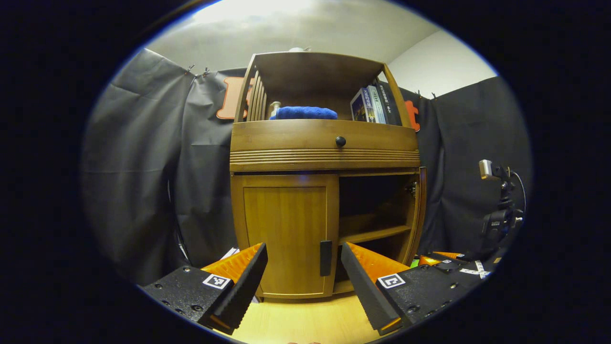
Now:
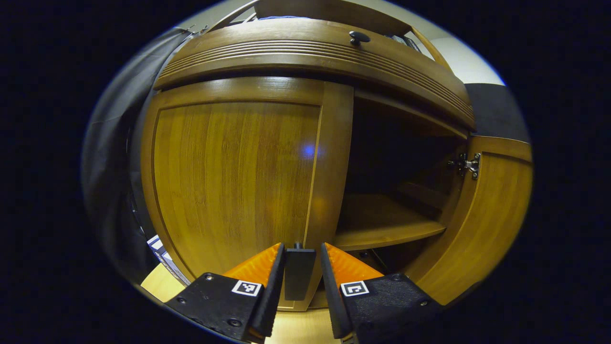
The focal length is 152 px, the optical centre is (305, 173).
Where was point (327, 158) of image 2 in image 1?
[330, 205]
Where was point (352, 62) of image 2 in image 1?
[336, 161]
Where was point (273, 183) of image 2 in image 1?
[310, 217]
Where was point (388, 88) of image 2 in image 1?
[353, 170]
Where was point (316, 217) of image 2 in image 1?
[329, 229]
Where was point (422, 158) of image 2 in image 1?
[391, 187]
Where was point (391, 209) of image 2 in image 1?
[374, 221]
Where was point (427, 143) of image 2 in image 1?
[393, 177]
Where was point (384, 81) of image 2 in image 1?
[351, 169]
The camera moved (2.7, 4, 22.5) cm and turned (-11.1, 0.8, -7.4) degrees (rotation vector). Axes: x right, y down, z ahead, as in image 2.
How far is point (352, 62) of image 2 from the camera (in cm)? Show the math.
Match in image 1: (336, 161)
Lens distortion: too large to triangulate
Depth by eye ≈ 10.3 cm
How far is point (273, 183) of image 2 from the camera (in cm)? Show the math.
Match in image 1: (310, 217)
Lens distortion: too large to triangulate
Depth by eye ≈ 14.1 cm
